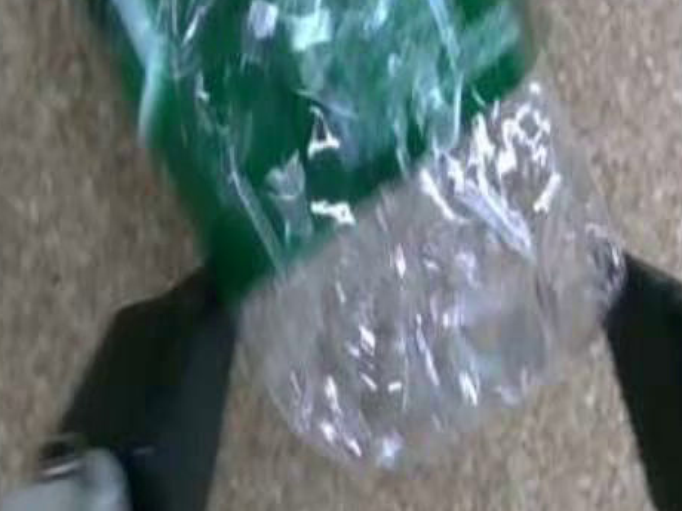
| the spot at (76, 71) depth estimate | 0.17 m |
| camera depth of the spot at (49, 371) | 0.18 m |
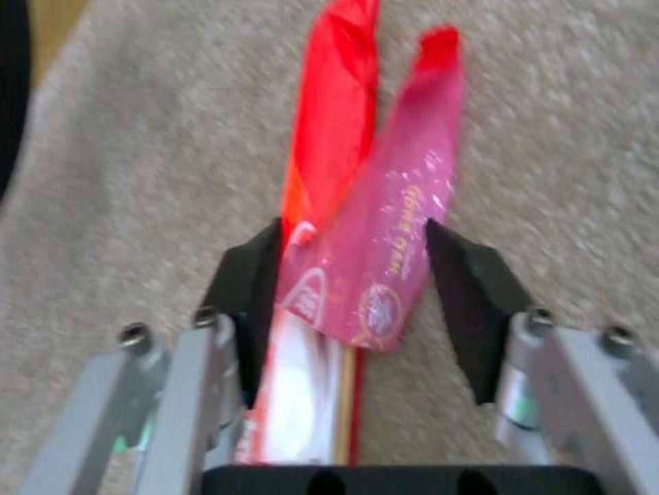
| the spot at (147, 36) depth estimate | 0.30 m |
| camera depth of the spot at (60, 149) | 0.32 m |
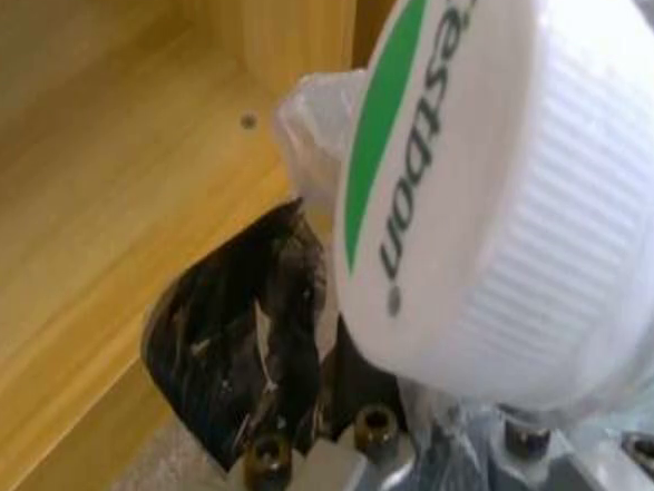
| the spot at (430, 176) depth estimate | 0.09 m |
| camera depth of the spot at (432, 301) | 0.09 m |
